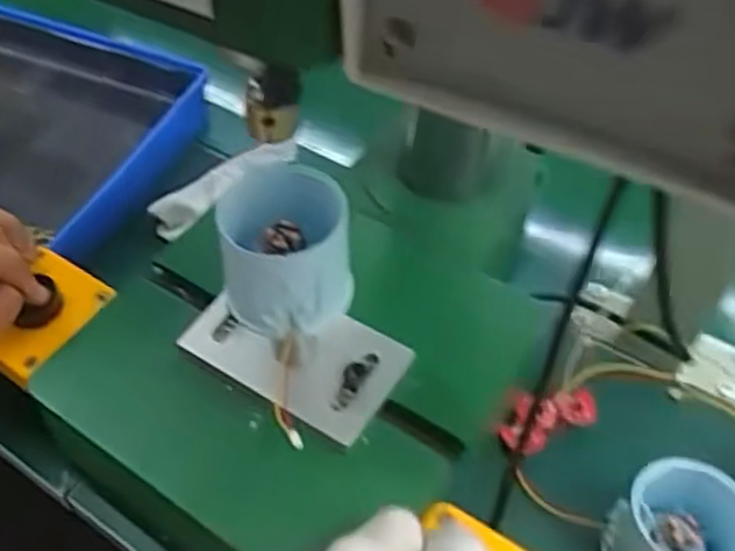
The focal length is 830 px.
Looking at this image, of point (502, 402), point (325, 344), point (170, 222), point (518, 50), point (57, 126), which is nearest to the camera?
point (518, 50)

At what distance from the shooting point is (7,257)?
40.0 centimetres

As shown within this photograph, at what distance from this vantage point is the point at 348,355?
400 mm

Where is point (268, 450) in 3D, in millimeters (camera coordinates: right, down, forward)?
(-46, 81, 383)

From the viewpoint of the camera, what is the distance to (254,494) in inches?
14.53

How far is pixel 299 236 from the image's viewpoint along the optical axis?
342mm

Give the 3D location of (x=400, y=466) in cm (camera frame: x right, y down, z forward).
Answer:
(1.4, 8.6, 38.0)

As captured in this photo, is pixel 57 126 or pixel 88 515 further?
pixel 57 126

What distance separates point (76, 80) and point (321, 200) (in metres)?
0.40

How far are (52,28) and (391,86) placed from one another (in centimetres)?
54.7

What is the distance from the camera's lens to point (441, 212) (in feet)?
1.54

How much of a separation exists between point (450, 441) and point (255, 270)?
0.13m

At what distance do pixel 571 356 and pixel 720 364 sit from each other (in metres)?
0.09

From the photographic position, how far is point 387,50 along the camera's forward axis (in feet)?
0.53

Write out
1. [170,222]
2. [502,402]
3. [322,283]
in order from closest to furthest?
[322,283], [502,402], [170,222]

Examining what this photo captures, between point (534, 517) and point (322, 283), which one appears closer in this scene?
point (322, 283)

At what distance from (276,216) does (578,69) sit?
0.21 meters

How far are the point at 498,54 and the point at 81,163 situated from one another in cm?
49.2

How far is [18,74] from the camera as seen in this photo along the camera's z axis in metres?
0.65

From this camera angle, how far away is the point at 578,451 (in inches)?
18.36

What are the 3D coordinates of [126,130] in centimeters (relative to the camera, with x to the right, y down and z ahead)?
(-18.0, -10.8, 60.7)

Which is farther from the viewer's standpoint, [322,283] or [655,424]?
[655,424]

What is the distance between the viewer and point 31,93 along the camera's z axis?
25.30 inches
